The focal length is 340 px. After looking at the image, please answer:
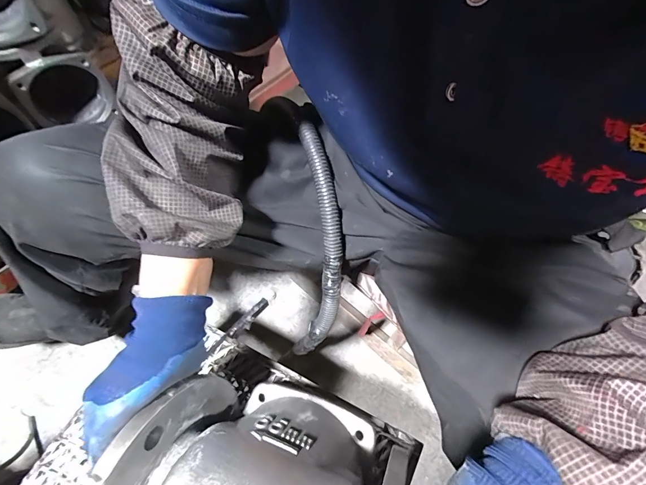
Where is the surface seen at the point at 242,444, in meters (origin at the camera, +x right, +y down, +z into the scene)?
(-0.064, 0.162, 0.270)

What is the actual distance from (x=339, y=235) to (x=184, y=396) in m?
0.207

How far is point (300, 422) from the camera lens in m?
0.317

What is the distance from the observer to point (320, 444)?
293mm

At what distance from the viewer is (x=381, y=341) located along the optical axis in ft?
2.032

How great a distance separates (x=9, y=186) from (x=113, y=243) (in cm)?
8.9

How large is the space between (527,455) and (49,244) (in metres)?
0.405

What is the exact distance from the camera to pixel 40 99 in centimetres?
66.2

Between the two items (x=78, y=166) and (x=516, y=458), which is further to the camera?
(x=78, y=166)

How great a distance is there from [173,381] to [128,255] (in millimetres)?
158

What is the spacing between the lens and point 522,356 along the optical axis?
26.8 cm

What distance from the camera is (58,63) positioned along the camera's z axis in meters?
0.608

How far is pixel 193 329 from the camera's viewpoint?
0.923 feet

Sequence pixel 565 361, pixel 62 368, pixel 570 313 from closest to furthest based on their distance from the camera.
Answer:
pixel 565 361 → pixel 570 313 → pixel 62 368

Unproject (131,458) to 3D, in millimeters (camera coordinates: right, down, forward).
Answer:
(-134, 152, 237)

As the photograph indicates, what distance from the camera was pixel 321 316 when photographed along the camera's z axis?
0.424 m

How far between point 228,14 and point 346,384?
0.578 metres

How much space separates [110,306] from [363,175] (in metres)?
0.429

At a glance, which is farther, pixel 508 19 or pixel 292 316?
pixel 292 316

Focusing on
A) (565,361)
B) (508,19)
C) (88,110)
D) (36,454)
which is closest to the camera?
(508,19)

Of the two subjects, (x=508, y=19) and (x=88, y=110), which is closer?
(x=508, y=19)

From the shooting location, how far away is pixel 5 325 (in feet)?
1.720

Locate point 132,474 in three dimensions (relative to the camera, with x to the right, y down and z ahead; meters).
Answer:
(-0.136, 0.166, 0.241)
